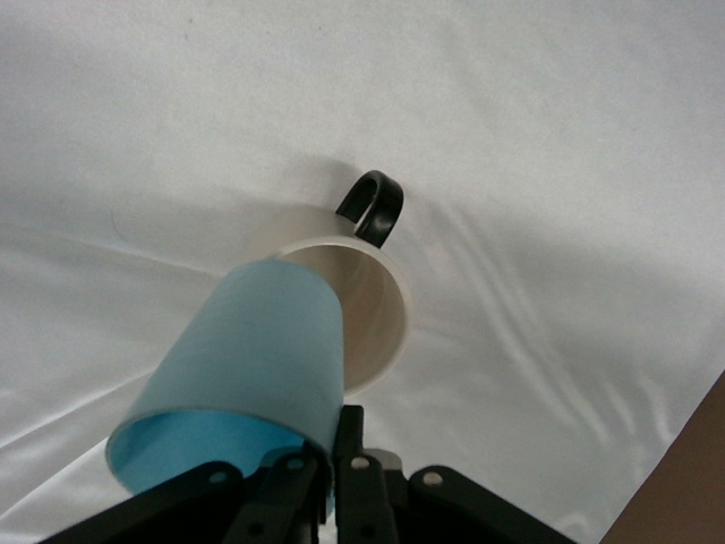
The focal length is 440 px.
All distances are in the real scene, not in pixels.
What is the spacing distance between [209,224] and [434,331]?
7.11 inches

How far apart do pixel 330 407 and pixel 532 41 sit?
261 millimetres

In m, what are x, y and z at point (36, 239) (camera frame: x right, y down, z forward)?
(-0.195, -0.022, 0.258)

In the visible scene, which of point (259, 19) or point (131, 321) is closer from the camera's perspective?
point (259, 19)

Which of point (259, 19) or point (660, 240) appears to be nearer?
point (259, 19)

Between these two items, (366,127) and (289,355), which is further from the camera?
(366,127)

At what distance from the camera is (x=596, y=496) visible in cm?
45.5

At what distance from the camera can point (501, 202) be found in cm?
31.1

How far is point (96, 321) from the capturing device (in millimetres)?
283

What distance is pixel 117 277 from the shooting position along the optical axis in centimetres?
27.6

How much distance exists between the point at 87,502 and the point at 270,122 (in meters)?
0.315

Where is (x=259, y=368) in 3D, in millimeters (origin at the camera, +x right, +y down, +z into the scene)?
(-31, 27, 128)

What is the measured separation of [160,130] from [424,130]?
0.159 m

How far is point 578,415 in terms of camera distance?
40.5 centimetres

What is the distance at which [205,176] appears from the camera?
265 millimetres

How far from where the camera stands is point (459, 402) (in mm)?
371

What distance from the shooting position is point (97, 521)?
0.094 metres

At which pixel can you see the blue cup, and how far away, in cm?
(244, 370), 12.6 cm
